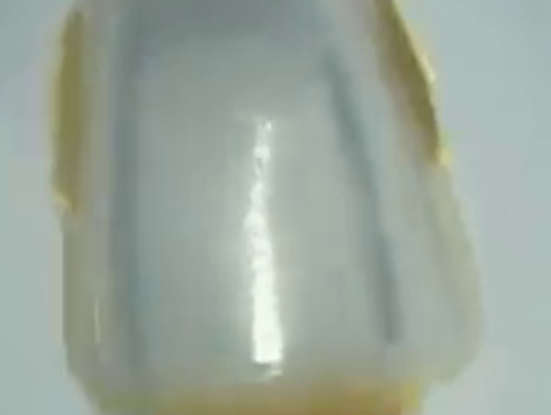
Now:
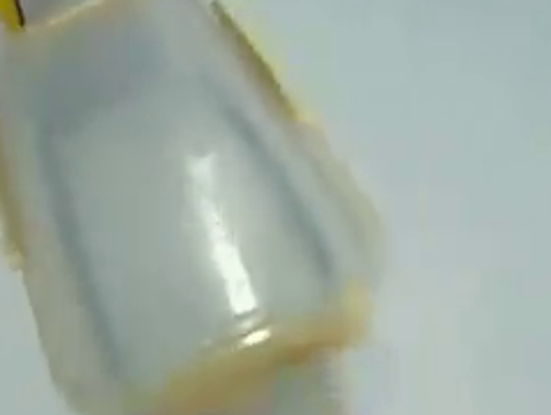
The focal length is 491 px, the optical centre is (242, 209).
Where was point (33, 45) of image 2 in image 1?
out of view
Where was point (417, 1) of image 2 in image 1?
out of view
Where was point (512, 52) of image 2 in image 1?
out of view
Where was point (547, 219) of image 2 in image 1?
out of view
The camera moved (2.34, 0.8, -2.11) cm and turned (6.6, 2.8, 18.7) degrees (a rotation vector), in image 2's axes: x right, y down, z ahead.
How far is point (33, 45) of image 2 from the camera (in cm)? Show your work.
In image 1: out of view, so can't triangulate
Depth by eye ~ 30.9 cm
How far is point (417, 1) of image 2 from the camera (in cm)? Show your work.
In image 1: out of view, so can't triangulate
Depth by eye ~ 28.9 cm
